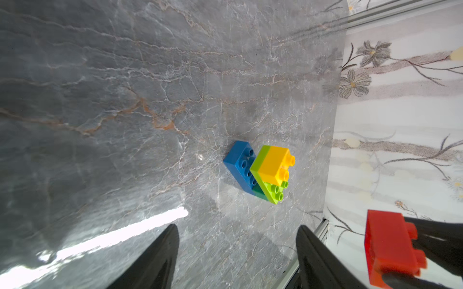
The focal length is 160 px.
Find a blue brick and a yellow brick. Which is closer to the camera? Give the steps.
Blue brick: at (240, 158), depth ≈ 18.2 cm
Yellow brick: at (274, 173), depth ≈ 14.7 cm
Depths: 14.7 < 18.2
Closer: yellow brick
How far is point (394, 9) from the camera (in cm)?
52.8
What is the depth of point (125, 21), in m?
0.105
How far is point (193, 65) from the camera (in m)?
0.146
